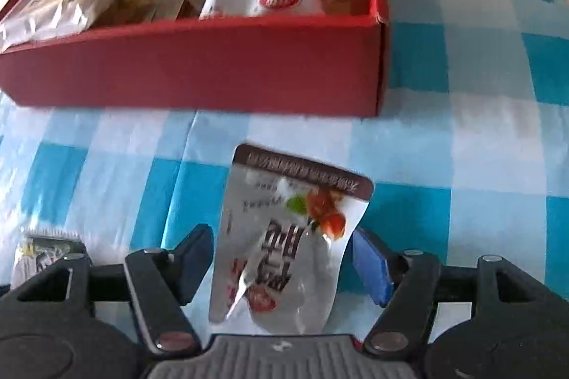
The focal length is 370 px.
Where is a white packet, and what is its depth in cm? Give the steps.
Position in the image: (290, 215)
Edges: (218, 234), (339, 265)
Span in pixels = sqrt((339 - 218)^2 + (265 - 234)^2) = 125 px
Real span: about 4.8 cm
Distance from the camera = focal length * real span / span in pixels = 370 * 4.8 / 125 = 14.2 cm
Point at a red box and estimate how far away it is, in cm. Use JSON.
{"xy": [276, 63], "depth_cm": 16.3}
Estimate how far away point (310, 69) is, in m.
0.162
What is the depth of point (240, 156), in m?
0.145
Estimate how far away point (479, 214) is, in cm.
16.0
